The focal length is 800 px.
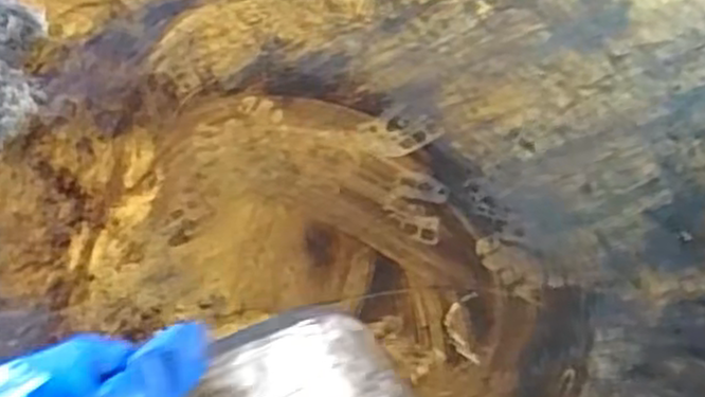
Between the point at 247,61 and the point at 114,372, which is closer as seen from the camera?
the point at 114,372

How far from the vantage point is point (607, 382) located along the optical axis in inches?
29.36

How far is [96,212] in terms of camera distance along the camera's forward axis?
2.727ft

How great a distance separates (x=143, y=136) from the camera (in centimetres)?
89.5

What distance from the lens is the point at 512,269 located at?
31.89 inches

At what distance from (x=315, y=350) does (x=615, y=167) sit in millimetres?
565

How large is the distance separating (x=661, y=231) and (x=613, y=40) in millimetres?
275

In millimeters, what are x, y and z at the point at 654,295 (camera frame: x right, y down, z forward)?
(291, 95, 796)

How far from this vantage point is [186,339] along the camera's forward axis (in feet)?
1.235

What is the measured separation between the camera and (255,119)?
0.912 metres

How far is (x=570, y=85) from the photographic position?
951 mm

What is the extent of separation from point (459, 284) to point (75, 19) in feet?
1.923

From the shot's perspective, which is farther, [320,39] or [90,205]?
[320,39]

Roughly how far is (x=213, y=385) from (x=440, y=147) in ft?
1.823

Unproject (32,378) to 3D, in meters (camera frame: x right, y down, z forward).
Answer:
(-0.143, 0.080, 0.347)

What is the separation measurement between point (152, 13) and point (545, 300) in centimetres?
59.7

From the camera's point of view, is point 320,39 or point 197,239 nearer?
point 197,239

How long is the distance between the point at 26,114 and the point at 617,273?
646 mm

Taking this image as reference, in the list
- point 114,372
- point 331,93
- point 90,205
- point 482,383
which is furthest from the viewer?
point 331,93

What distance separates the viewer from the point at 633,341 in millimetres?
765

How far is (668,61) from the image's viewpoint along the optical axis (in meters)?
0.980

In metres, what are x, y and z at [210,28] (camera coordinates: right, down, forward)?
(-0.179, -0.212, 0.995)

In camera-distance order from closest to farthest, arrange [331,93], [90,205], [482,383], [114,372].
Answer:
[114,372] → [482,383] → [90,205] → [331,93]
